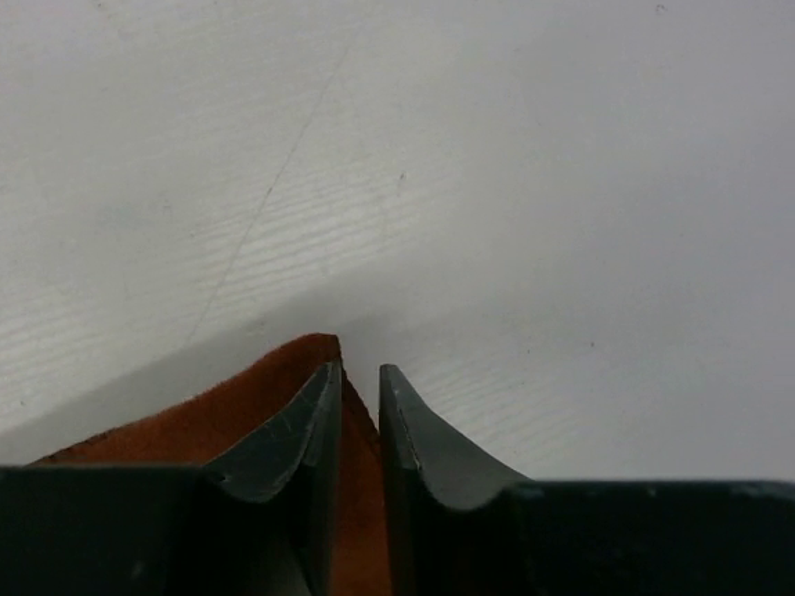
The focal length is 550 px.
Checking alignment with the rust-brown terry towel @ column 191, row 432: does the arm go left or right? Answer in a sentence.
Relative to the end effector, the rust-brown terry towel falls on the left.
